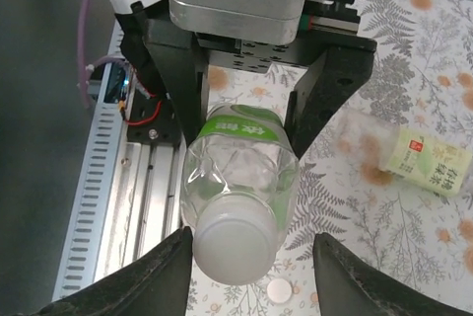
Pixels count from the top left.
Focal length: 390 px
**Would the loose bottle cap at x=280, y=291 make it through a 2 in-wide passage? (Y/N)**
Y

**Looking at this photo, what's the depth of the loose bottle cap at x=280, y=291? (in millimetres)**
The loose bottle cap at x=280, y=291 sits about 443 mm away.

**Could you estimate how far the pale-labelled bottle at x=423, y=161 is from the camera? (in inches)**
I'd estimate 19 in.

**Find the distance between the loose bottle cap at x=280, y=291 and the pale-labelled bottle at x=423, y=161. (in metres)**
About 0.24 m.

